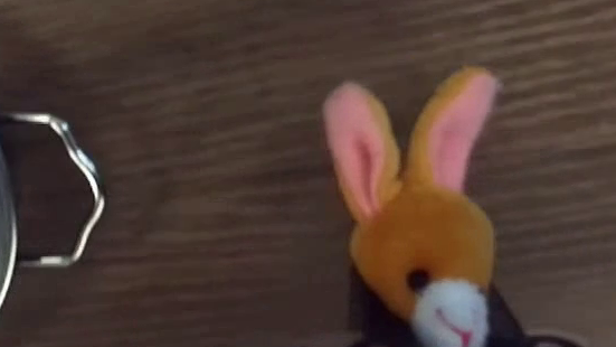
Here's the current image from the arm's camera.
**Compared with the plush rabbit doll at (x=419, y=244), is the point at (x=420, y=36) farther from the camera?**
Yes

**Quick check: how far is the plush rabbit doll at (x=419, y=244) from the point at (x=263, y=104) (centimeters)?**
7 centimeters

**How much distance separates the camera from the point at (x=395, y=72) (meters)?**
0.20 meters

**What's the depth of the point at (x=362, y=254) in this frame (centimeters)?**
15 centimeters

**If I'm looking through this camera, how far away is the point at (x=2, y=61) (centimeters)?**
20 centimeters

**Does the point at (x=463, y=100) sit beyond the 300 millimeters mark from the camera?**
No

